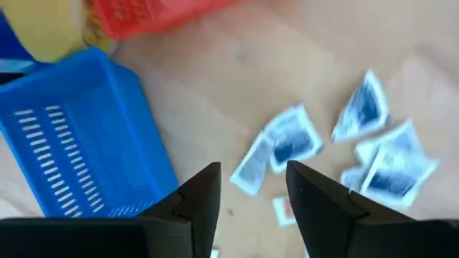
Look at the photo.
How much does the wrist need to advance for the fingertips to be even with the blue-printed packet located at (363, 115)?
That'd be 92 mm.
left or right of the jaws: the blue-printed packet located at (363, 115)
Looks like right.
